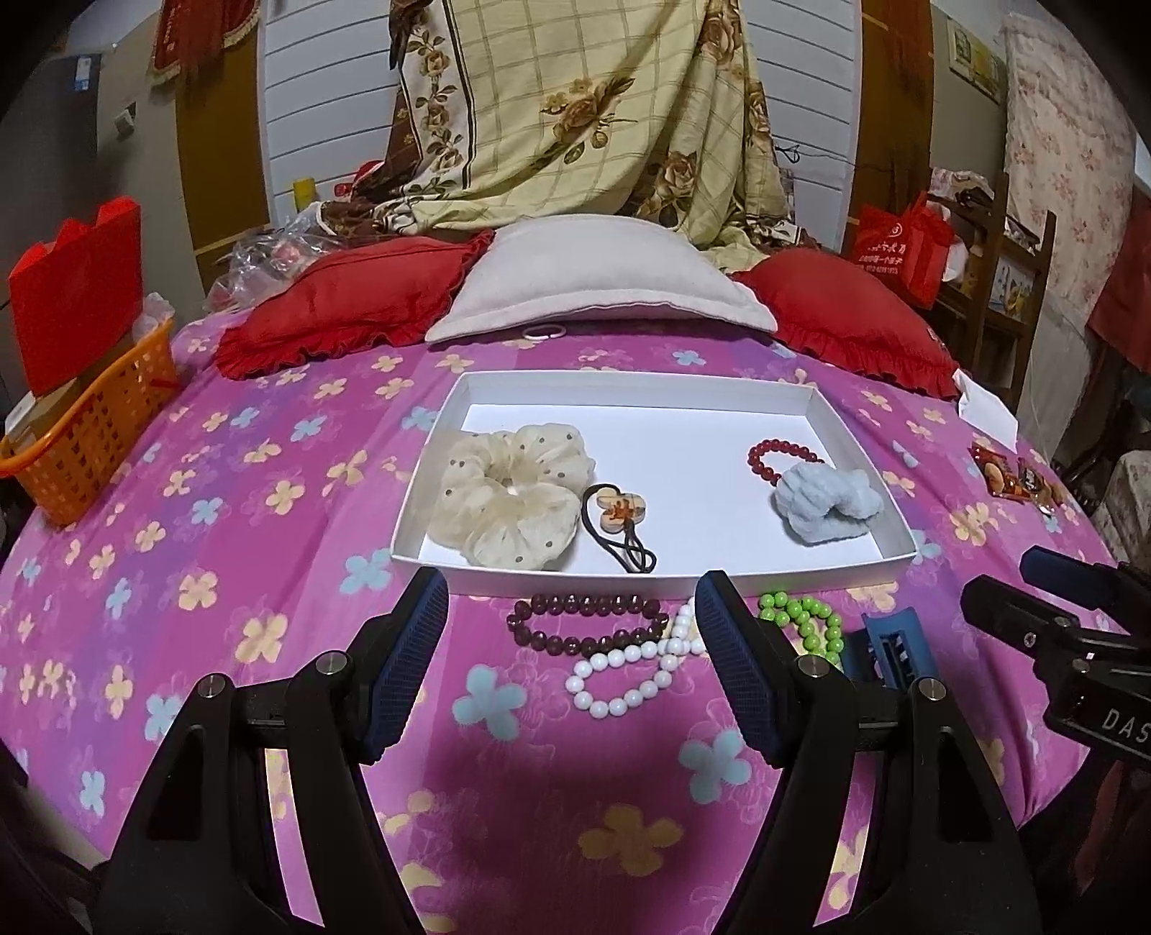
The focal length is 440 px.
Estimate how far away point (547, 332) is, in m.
0.517
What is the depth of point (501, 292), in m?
0.483
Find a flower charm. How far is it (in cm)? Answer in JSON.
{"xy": [618, 521], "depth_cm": 28.1}
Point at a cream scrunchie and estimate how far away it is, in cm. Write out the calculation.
Position in the image: (507, 493)
Endpoints: (442, 473), (579, 511)
Size in the image = √((579 − 442)² + (511 − 473)²) = 142 px
Real size ≈ 9.0 cm
Depth = focal length × real size ÷ size in the image = 440 × 9.0 ÷ 142 = 27.9 cm
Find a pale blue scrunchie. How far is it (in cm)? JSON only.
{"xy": [826, 507], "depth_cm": 25.0}
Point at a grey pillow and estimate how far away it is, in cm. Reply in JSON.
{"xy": [596, 281], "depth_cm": 48.1}
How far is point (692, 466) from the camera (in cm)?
33.6
